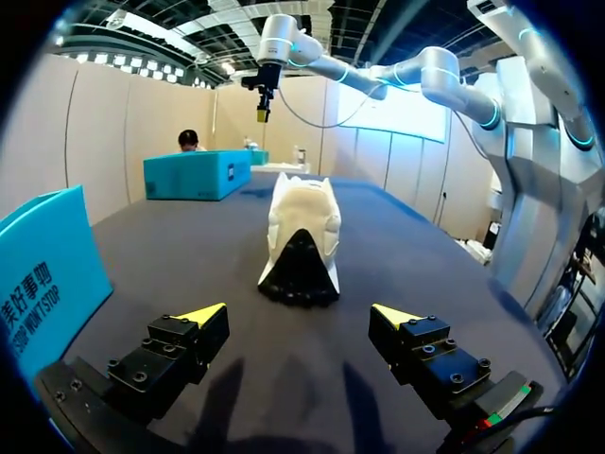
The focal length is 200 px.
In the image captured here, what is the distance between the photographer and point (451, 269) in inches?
11.14

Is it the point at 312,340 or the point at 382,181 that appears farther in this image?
the point at 382,181

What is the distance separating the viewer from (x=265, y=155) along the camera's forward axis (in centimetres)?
197.7

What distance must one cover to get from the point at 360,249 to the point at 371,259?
3.5 centimetres

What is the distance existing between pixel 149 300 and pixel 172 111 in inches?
107.94

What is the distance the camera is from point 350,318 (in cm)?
19.2

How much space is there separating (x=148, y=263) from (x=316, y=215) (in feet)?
0.848

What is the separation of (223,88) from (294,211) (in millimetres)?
3181

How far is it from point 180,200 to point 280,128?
2.163m

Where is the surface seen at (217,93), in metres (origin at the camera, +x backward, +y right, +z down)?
(-2.301, -1.251, -2.097)

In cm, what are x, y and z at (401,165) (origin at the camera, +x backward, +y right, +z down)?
(-200.2, 115.7, -76.7)

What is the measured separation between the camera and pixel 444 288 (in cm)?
23.3

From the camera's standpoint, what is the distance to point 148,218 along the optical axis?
0.395 metres

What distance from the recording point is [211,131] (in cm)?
258.2

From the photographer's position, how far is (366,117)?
156.7 centimetres

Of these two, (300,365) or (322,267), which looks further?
(322,267)

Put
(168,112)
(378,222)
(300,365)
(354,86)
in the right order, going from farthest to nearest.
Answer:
(168,112), (354,86), (378,222), (300,365)

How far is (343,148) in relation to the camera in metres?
2.163

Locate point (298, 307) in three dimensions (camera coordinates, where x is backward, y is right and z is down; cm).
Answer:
(-20.4, -0.3, 8.1)

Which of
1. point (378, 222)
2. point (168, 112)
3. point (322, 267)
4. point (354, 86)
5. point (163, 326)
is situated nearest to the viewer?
point (163, 326)

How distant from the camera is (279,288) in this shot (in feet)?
0.665

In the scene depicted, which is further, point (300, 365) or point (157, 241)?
point (157, 241)

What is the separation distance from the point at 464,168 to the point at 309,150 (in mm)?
2021
